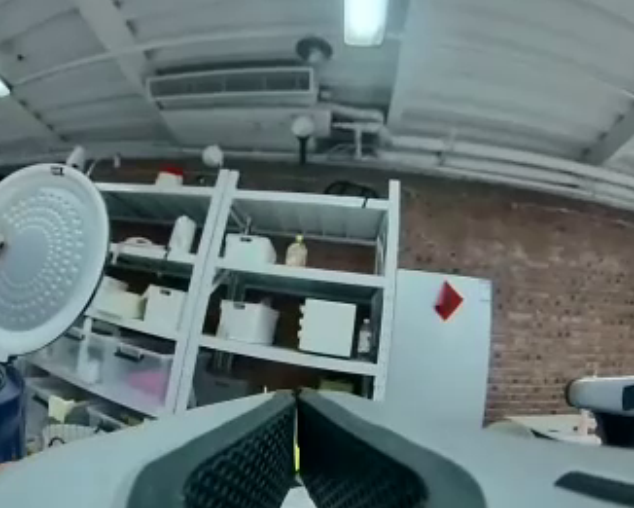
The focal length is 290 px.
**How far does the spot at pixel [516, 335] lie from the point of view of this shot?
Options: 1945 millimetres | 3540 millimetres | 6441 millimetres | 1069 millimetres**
1945 millimetres

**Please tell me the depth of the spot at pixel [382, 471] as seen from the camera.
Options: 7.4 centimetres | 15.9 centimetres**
7.4 centimetres

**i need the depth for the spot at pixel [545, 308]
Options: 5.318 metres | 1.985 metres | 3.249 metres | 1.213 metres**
1.985 metres

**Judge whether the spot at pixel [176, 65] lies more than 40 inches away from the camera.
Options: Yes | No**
Yes

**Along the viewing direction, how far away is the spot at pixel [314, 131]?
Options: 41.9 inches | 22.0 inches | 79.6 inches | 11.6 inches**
79.6 inches

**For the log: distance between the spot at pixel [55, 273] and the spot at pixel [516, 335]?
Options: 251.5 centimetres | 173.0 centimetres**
251.5 centimetres

